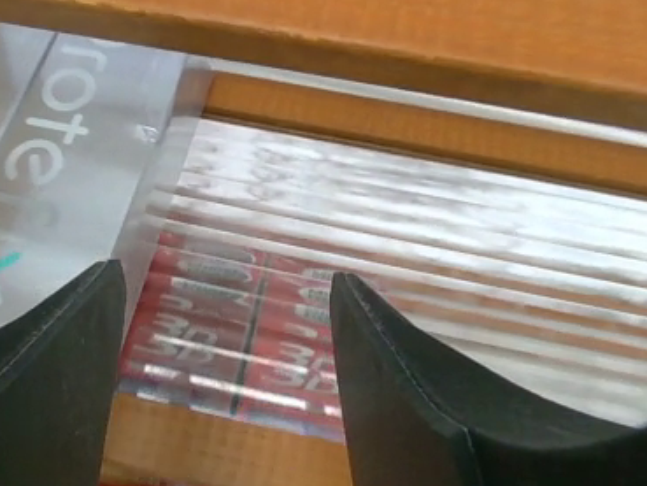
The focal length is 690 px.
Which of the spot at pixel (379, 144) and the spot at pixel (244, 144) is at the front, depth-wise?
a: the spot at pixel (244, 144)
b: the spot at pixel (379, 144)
b
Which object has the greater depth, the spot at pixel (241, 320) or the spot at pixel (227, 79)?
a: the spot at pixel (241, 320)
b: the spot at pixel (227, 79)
a
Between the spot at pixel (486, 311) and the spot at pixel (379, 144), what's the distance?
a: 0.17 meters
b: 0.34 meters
a
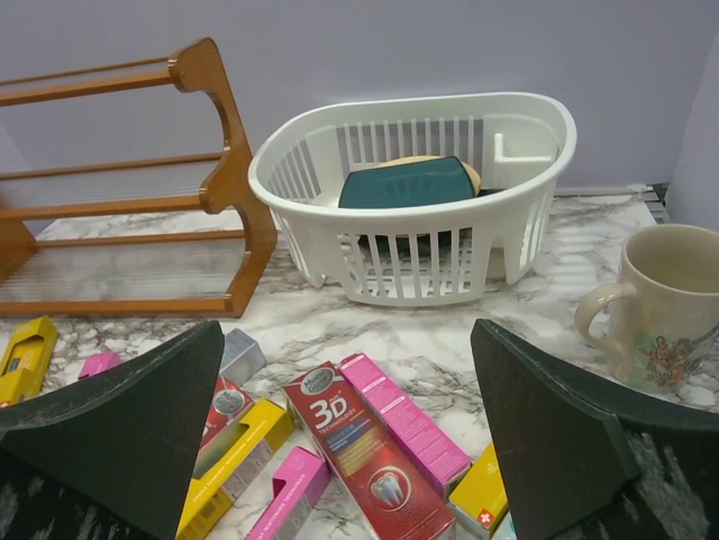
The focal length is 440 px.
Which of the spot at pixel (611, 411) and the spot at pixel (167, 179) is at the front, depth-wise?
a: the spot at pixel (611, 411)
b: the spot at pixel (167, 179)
a
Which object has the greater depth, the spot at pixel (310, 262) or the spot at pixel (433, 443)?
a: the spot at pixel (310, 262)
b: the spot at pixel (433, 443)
a
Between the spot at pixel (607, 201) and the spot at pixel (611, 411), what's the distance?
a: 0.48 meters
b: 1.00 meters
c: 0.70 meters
c
